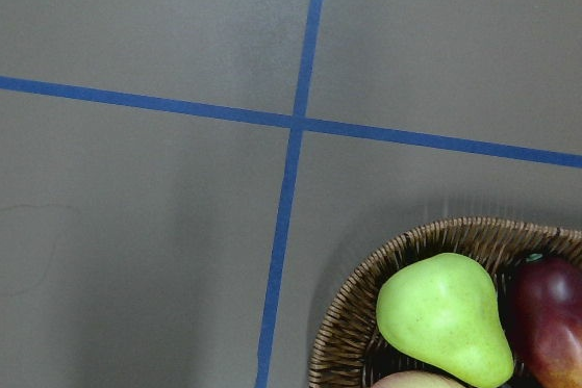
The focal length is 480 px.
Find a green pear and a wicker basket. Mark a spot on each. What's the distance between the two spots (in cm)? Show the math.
Green pear: pixel (437, 306), depth ≈ 28.9 cm
Wicker basket: pixel (351, 357), depth ≈ 33.5 cm
Difference across the image ≈ 6.1 cm
Depth difference = 33.5 - 28.9 = 4.6 cm
Total distance = √(difference across the image² + depth difference²) = √(6.1² + 4.6²) = 7.6 cm
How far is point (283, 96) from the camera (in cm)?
37.1
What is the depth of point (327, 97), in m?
0.37
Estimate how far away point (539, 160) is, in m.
0.37
